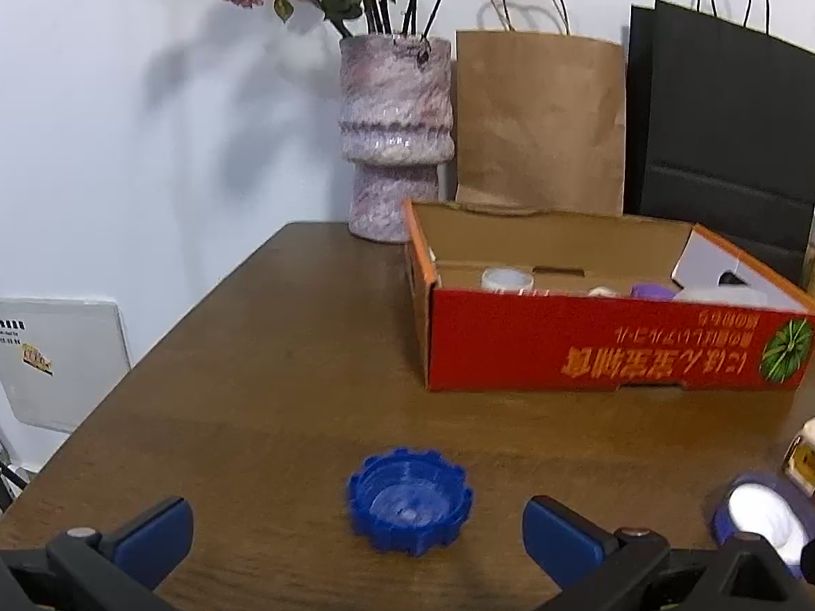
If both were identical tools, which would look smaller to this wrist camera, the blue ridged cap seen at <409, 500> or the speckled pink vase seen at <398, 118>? the speckled pink vase
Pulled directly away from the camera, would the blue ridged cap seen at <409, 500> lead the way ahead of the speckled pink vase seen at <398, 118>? no
